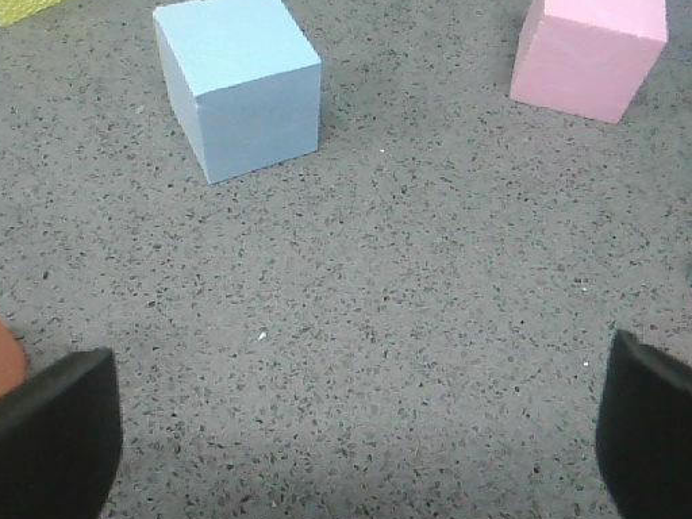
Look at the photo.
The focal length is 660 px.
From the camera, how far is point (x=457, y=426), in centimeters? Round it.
27 cm
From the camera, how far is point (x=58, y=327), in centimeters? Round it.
28 cm
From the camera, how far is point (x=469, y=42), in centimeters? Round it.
40 cm
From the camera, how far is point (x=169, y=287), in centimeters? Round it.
30 cm
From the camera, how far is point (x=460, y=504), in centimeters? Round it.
26 cm
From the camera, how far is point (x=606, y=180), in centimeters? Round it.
35 cm
